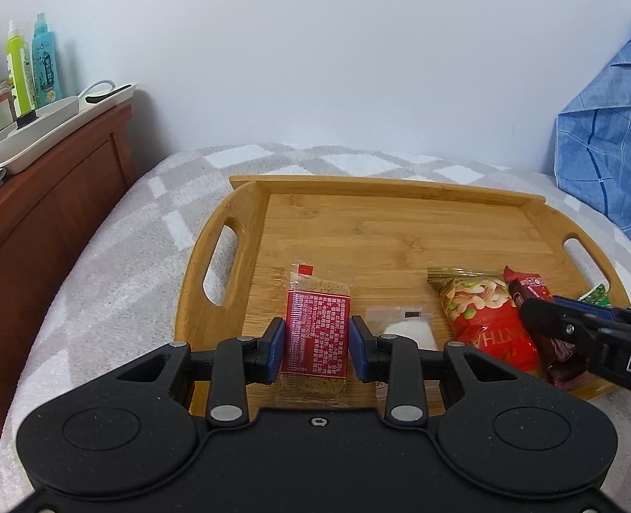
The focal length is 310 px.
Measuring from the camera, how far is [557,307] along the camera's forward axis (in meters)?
0.125

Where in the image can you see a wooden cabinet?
(52, 204)

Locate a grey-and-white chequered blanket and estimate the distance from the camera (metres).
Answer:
[114,278], 0.242 metres

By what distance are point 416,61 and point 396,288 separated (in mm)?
402

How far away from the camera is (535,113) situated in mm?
442

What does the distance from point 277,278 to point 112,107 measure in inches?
15.37

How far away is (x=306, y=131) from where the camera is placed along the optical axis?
0.496m

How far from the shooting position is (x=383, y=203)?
0.988 feet

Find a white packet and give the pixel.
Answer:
(406, 332)

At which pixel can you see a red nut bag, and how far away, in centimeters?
[481,316], 15.7 centimeters

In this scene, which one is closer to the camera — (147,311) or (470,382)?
(470,382)

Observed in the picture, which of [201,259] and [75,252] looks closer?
[201,259]

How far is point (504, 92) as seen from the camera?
42.5cm

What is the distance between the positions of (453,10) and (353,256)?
448 mm

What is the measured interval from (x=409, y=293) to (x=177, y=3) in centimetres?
52.8

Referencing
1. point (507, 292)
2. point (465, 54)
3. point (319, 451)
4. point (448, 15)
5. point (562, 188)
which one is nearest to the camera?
point (319, 451)

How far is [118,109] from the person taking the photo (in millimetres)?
345

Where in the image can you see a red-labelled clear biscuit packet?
(318, 320)

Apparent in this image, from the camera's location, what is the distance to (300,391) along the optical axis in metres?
0.142

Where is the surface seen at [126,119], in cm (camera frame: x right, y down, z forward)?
(-28.9, -20.7, 37.1)

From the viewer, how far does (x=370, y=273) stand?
22.9cm

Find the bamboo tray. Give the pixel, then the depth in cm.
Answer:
[382,221], 28.0 cm

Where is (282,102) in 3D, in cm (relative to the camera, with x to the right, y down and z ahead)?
(-5.6, -25.3, 46.1)
